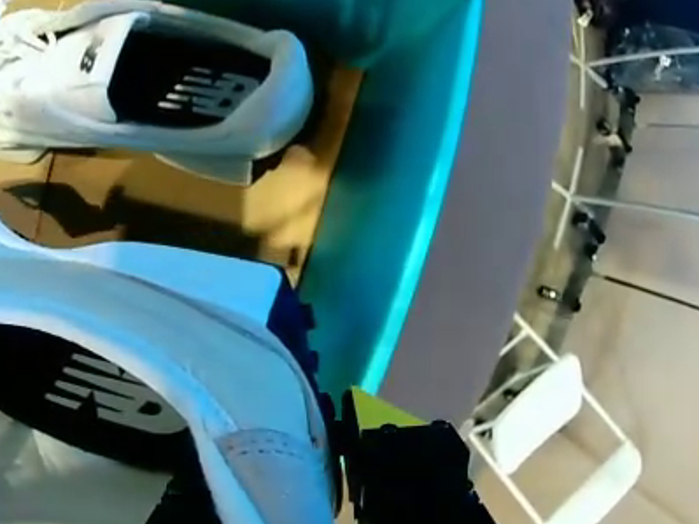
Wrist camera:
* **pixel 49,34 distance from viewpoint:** 11 centimeters.
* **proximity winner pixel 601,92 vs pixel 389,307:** Pixel 389,307.
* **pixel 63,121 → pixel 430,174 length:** 17 centimeters.
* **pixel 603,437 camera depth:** 101 centimeters.
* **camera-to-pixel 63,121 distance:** 12 centimeters.
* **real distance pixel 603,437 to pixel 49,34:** 160 centimeters.
